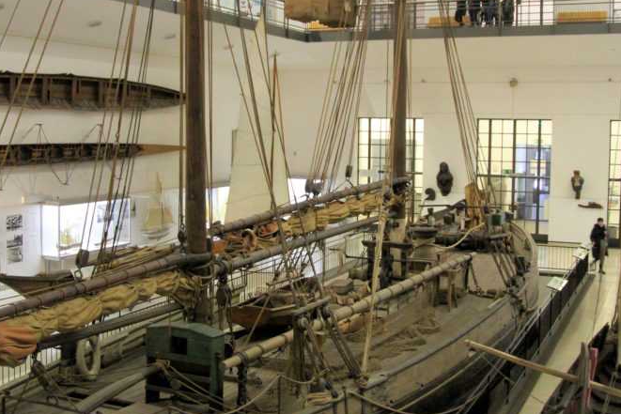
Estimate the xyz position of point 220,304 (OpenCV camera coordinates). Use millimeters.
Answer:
(-857, 927, 6664)

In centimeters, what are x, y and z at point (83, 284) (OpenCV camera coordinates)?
(-179, 61, 552)

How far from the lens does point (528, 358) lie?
28.4 feet

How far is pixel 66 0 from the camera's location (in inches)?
416

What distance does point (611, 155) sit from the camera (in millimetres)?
17425

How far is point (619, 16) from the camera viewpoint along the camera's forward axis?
1612cm

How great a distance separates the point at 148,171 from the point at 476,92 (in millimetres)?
9075

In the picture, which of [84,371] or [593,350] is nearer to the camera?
[593,350]

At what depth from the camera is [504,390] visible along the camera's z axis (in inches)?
316

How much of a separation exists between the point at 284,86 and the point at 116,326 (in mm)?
15035

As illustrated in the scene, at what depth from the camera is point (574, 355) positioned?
31.8 ft

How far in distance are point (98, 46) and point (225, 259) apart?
7.31 metres

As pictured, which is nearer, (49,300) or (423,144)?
(49,300)

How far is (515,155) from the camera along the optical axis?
59.6 feet

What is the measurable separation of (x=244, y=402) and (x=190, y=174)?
1.93 m

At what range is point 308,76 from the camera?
64.6 feet

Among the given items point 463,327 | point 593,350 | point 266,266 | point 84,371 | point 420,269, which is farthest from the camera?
point 266,266

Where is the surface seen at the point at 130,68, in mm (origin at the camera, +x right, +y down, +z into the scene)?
(-3537, -2731, 13558)

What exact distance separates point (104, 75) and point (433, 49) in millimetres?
8321

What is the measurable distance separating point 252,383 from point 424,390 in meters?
1.56

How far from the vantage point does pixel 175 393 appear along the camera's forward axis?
17.9ft

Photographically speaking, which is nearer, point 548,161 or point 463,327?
point 463,327

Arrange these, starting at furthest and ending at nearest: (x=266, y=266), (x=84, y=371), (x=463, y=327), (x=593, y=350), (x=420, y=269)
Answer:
(x=266, y=266) → (x=420, y=269) → (x=463, y=327) → (x=84, y=371) → (x=593, y=350)
